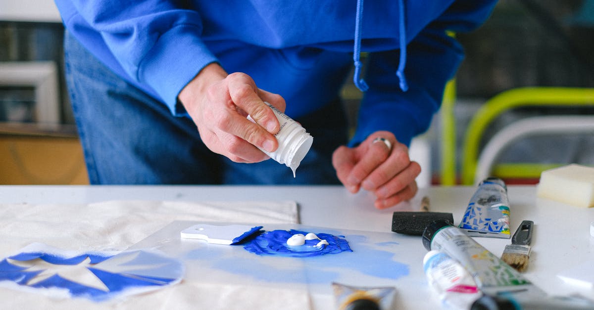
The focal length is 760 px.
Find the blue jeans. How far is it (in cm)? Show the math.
Position in the image: (173, 141)
Opposite edges: (74, 112), (335, 171)
Size in pixels = sqrt((335 - 74)^2 + (171 - 112)^2) = 268 px
Actual size: about 47.9 cm
Distance = focal length * actual size / size in pixels = 760 * 47.9 / 268 = 135.8 cm
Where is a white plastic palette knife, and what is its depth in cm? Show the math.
Position in the image: (220, 233)
Opposite edges: (180, 233), (261, 228)
Size in pixels = sqrt((261 - 180)^2 + (233 - 228)^2) = 81 px
Actual size: about 10.3 cm
Distance = focal length * actual size / size in pixels = 760 * 10.3 / 81 = 96.6 cm
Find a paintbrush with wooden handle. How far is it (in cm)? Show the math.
Position in the image: (519, 247)
Opposite edges: (514, 268), (527, 221)
Size in pixels = sqrt((527 - 514)^2 + (268 - 221)^2) = 49 px
Actual size: about 5.7 cm
Distance = focal length * actual size / size in pixels = 760 * 5.7 / 49 = 88.4 cm
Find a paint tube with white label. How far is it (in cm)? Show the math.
Position in the image: (476, 260)
Opposite edges: (425, 228), (543, 295)
Size in pixels = sqrt((543 - 425)^2 + (295 - 228)^2) = 136 px
Actual size: about 14.5 cm
Distance = focal length * actual size / size in pixels = 760 * 14.5 / 136 = 81.0 cm
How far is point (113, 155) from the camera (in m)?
1.36
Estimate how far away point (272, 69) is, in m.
1.21
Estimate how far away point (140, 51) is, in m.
1.01
